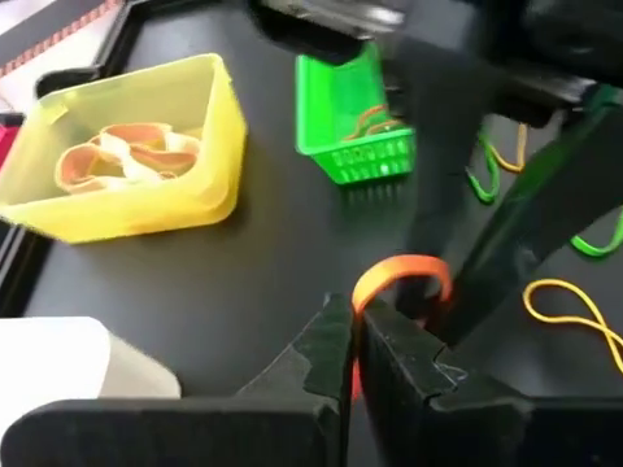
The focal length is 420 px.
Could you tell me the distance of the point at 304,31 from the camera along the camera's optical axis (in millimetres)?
146

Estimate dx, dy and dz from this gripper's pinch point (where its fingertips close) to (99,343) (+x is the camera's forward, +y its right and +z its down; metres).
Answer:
(0.100, -0.117, 0.035)

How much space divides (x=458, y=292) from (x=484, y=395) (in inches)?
2.12

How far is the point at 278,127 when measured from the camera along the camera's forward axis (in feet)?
1.20

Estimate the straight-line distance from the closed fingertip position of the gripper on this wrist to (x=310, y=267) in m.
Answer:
0.18

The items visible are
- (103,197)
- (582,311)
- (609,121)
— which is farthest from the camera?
(103,197)

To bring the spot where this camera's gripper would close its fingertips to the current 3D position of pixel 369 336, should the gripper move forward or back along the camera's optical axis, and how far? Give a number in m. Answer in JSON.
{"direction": "back", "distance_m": 0.023}

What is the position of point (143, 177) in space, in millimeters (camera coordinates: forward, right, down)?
(340, -135, -46)

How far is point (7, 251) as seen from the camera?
366 millimetres

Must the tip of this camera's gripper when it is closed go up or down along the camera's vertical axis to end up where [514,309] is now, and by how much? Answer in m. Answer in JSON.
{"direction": "down", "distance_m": 0.024}

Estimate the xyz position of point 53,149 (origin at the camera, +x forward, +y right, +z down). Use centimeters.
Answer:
(37.9, -23.2, -7.5)

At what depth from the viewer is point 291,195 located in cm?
32.5

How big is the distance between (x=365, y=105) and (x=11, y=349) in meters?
0.30

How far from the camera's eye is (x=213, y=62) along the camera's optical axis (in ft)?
1.09

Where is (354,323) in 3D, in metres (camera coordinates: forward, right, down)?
(0.089, 0.009, 0.019)

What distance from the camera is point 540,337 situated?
227 millimetres

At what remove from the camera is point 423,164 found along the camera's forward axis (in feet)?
0.35

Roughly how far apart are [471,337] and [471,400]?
198 mm

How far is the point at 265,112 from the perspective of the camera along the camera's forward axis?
0.38m

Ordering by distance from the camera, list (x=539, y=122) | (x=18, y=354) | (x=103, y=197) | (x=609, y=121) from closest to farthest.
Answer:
(x=609, y=121), (x=539, y=122), (x=18, y=354), (x=103, y=197)

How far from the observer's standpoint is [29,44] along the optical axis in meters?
2.51

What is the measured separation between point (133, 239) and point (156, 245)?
0.03 meters

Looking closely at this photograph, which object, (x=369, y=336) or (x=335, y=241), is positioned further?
(x=335, y=241)

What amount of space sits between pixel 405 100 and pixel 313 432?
0.280 ft

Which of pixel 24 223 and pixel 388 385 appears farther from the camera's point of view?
pixel 24 223

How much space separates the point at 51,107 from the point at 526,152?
0.40 meters
